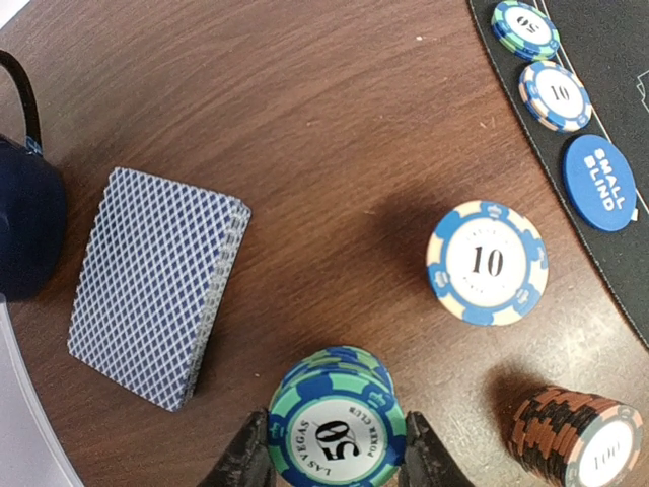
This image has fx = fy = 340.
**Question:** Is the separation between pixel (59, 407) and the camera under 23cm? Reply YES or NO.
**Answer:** YES.

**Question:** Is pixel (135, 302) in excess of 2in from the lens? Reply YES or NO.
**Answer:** YES.

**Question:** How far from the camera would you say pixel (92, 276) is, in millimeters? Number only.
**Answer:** 118

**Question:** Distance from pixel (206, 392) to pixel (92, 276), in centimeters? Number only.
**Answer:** 6.8

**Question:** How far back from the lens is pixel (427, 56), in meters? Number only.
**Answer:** 0.143

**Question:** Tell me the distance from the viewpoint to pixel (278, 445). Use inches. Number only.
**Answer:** 2.9

